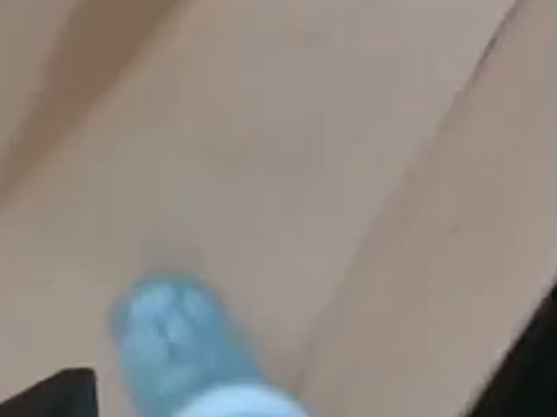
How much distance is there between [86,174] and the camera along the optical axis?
0.159 metres

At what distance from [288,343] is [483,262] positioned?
0.154 feet

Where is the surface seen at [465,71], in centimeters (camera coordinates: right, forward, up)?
(3.8, 17.5, 2.8)

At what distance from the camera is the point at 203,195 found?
0.546ft

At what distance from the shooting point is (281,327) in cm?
17.9

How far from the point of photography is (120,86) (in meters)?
0.157

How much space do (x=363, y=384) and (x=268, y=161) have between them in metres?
0.056

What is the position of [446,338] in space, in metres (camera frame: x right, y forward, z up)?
(0.038, 0.189, -0.029)

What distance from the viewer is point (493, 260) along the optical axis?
187 mm

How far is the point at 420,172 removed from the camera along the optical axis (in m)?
0.178

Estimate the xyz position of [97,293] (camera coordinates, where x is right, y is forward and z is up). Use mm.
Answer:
(-36, 166, -17)

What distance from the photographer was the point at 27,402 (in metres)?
0.093

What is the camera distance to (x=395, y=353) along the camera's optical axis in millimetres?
187

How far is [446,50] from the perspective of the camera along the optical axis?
0.568 feet

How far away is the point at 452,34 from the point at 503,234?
0.149ft

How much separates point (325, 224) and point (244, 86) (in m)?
0.033
